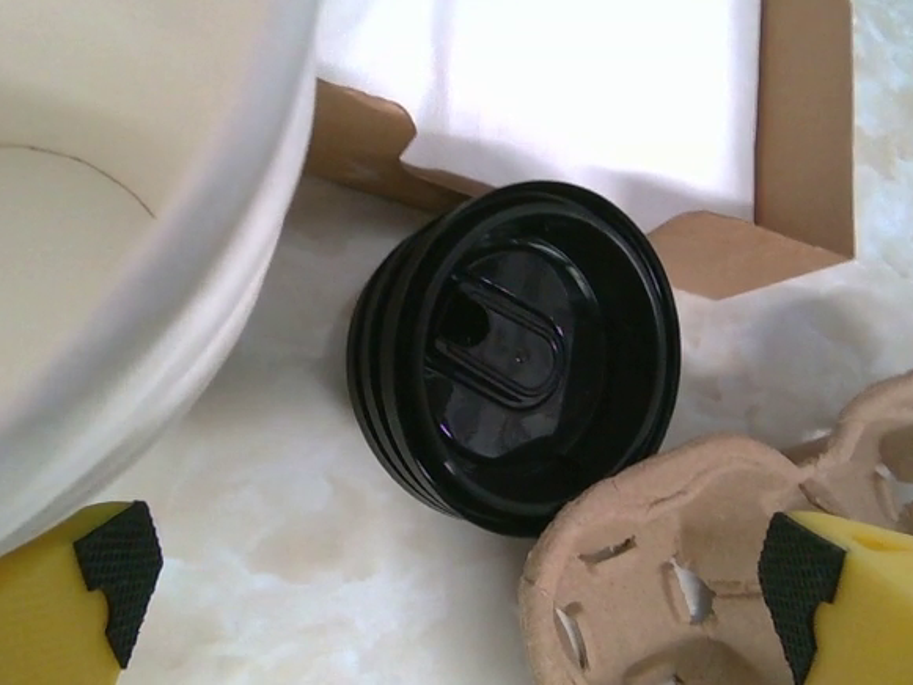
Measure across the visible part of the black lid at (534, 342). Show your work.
Physical size ≈ 9.5 cm
Edges: (375, 453), (655, 259)
Size in the image = √((655 - 375)² + (453 - 259)²) = 341 px
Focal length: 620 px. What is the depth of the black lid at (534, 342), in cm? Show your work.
Depth = focal length × physical size / size in the image = 620 × 9.5 / 341 = 17.3 cm
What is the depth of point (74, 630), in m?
0.077
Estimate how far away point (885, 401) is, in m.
0.197
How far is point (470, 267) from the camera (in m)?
0.173
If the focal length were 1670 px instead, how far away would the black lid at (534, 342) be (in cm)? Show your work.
Depth = focal length × physical size / size in the image = 1670 × 9.5 / 341 = 46.5 cm
